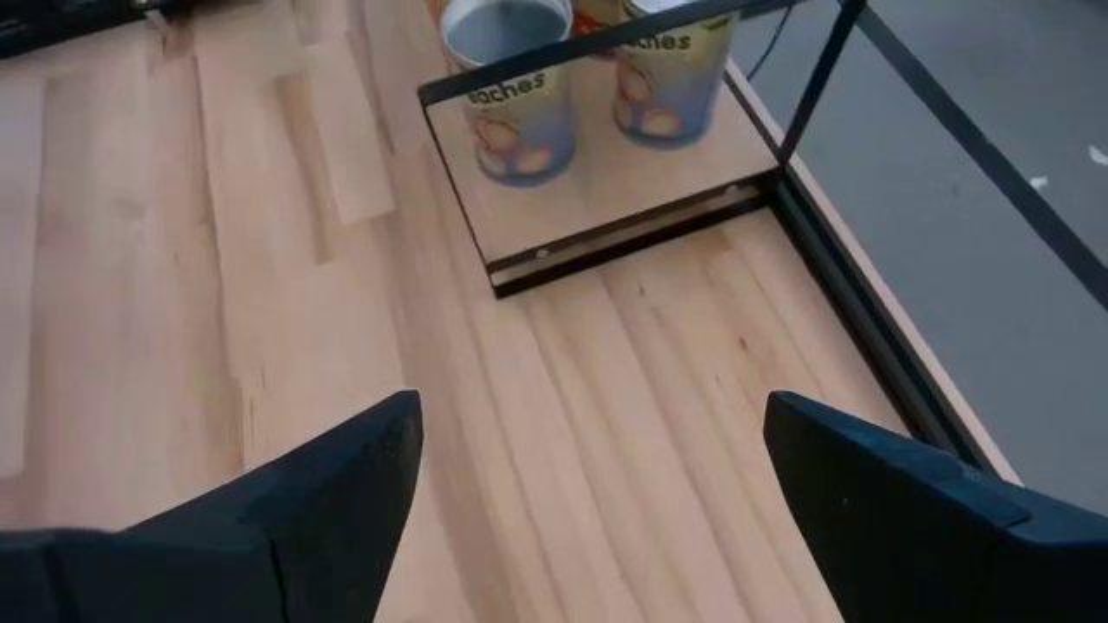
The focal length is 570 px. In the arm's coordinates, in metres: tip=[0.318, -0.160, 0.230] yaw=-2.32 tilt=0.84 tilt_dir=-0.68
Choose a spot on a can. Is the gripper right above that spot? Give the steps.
Can: pixel (521, 118)
Spot straight below the gripper: (595, 540)
Gap right in the image ≈ -0.034 m
Gap up in the image ≈ 0.204 m
Image right, in the arm's axes = (cos(yaw), sin(yaw)) = (cos(-2.32), sin(-2.32)) = (-0.681, -0.732)
Image up, in the arm's axes = (-sin(yaw), cos(yaw)) = (0.732, -0.681)
Move = gap right × image right + gap up × image up = -0.034 × (-0.681, -0.732) + 0.204 × (0.732, -0.681) = (0.172, -0.114) m
Goal = tip + move = (0.318, -0.160) + (0.172, -0.114) = (0.490, -0.274) m
Length of the move = √(0.172² + (-0.114)²) = 0.206 m
Lined up (within 0.02 m)? 0.206 ≥ 0.02, so no
